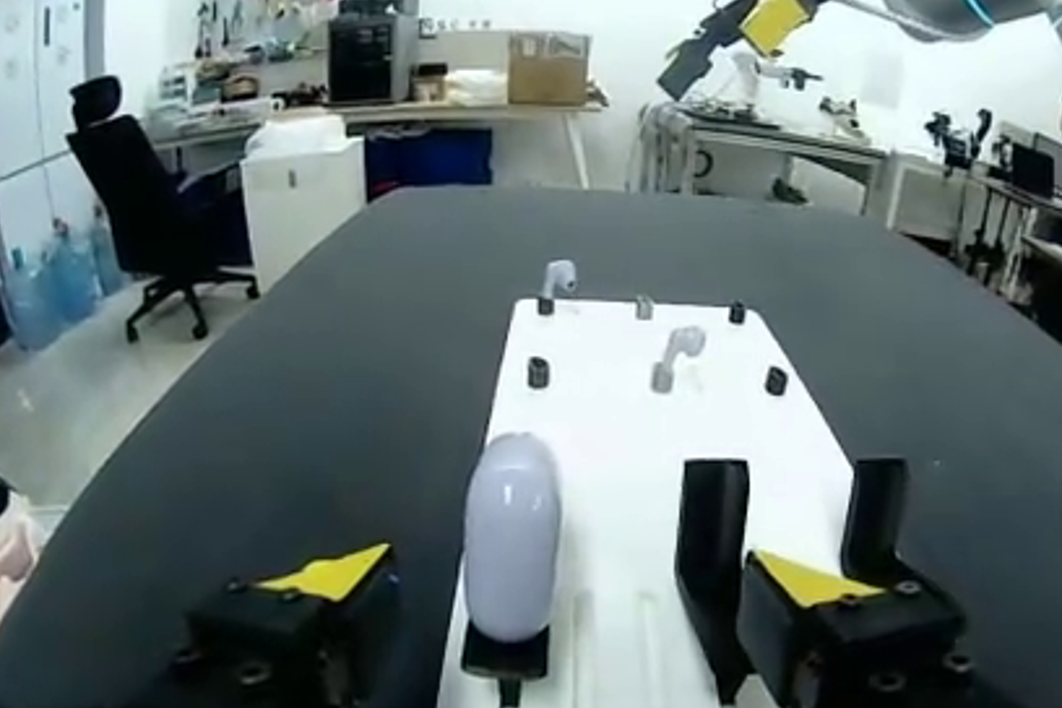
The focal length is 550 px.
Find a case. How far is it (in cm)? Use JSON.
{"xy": [508, 537], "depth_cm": 11.8}
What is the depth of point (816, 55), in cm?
260.1
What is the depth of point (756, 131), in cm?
205.3
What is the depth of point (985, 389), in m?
0.300
